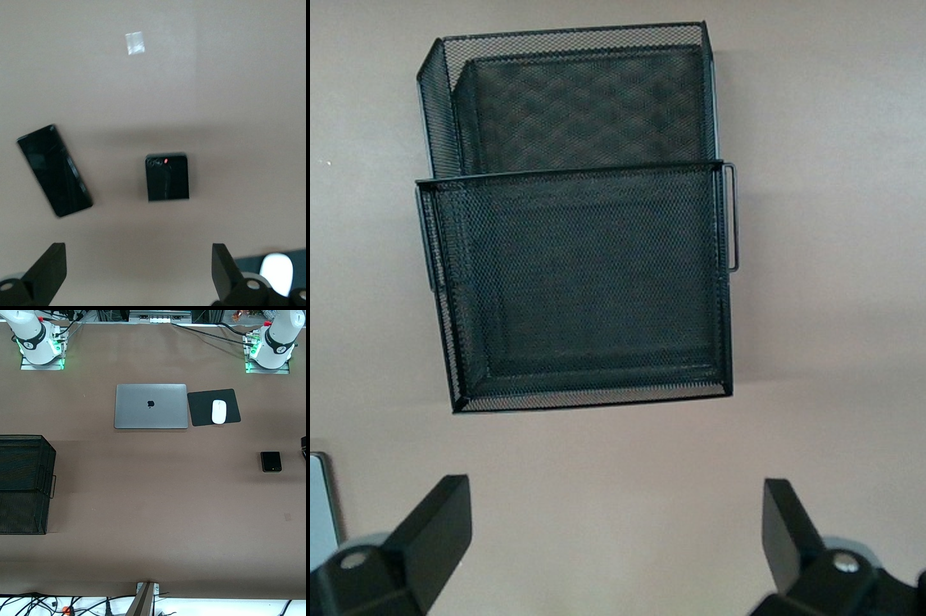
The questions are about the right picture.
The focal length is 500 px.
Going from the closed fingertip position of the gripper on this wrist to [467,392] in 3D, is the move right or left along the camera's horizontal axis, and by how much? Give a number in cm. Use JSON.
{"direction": "left", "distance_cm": 13.7}

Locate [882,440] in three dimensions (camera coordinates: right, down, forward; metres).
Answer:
(0.323, 0.162, 0.579)

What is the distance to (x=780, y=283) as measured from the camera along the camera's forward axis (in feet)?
1.814

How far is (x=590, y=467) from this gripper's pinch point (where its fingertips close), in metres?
0.467

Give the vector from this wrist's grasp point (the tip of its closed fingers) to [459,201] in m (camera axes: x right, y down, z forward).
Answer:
(-0.139, -0.153, 0.280)

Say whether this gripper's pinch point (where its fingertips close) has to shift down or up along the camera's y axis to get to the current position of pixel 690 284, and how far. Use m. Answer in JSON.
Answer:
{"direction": "up", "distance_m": 0.087}

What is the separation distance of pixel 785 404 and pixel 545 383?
288 mm

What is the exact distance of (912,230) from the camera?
0.532 meters

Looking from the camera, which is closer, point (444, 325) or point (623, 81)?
point (444, 325)

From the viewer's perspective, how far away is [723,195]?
408 millimetres

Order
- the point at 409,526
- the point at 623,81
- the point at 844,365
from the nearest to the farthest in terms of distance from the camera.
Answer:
the point at 409,526 < the point at 623,81 < the point at 844,365

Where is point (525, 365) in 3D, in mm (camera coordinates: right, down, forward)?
(-104, 65, 571)

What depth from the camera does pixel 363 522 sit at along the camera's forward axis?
0.643 metres

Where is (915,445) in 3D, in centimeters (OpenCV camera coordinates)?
(36.3, 16.9, 57.8)

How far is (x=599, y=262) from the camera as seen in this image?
1.815ft

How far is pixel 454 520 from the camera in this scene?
14.1cm

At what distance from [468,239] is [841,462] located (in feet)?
1.634

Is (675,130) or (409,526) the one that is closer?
(409,526)

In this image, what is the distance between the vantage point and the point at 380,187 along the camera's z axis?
0.564m

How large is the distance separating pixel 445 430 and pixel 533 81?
41.3 cm

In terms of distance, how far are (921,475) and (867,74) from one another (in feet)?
1.565

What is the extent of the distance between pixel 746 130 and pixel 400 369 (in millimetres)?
480

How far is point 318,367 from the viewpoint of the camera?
60.7 centimetres

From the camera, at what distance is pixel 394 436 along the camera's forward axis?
61.8 cm

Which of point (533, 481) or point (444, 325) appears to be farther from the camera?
point (533, 481)

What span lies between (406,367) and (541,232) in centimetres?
22.9

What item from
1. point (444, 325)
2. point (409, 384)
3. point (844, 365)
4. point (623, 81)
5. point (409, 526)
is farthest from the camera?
point (409, 384)
